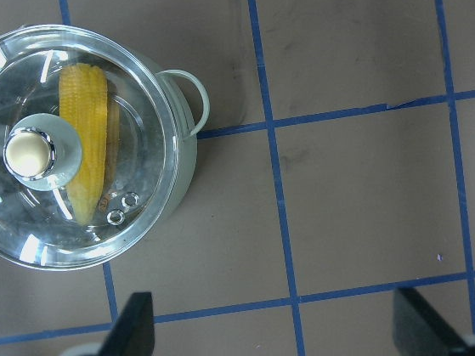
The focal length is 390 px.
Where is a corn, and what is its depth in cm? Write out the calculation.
Pixel: (82, 81)
Edge pixels: (82, 64), (82, 225)
Span in pixels = 225 - 64 = 161 px
True span ~ 17.2 cm
Depth = focal length * true span / span in pixels = 390 * 17.2 / 161 = 41.7 cm
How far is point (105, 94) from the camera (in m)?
0.431
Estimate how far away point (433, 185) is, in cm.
51.5
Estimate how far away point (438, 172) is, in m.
0.514
